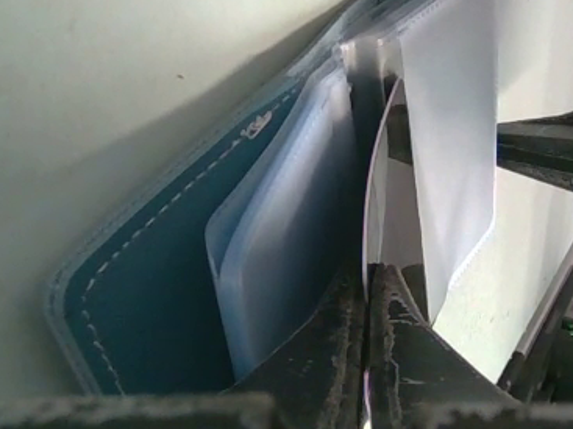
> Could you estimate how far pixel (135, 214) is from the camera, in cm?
10.2
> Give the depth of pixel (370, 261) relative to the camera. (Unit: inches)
5.7
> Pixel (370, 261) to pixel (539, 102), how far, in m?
0.208
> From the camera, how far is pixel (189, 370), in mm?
118
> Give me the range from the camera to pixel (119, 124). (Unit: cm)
9.8
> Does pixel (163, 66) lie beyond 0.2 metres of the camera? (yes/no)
No
